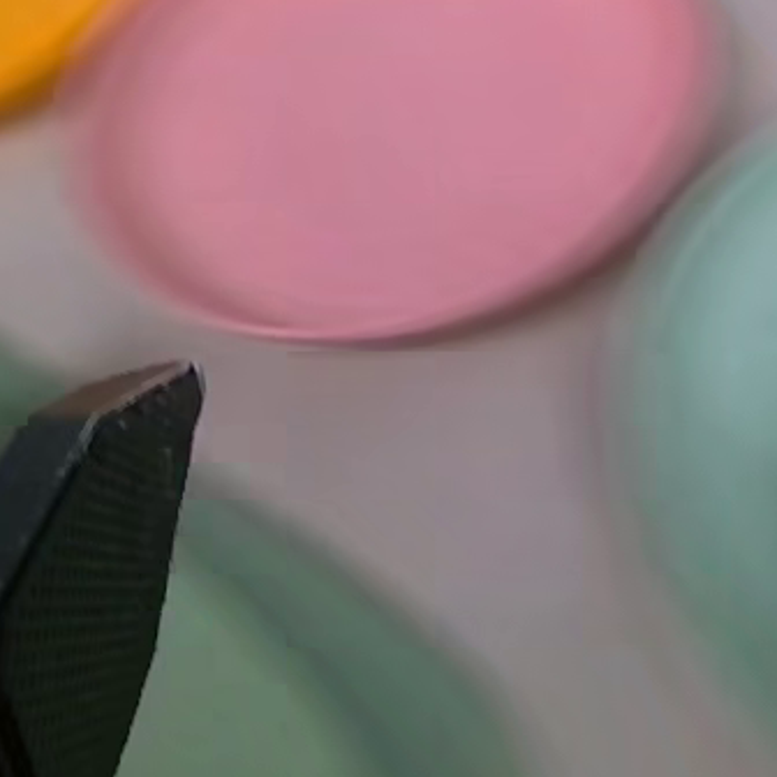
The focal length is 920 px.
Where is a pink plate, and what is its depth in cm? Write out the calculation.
Position in the image: (405, 95)
Edges: (85, 195), (705, 17)
Apparent size = √((705 - 85)² + (195 - 17)²) = 645 px
Actual size ≈ 19.9 cm
Distance from the camera = focal length × actual size / apparent size = 920 × 19.9 / 645 = 28.4 cm
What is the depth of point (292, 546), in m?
0.224
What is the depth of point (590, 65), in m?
0.284
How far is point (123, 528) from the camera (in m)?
0.078
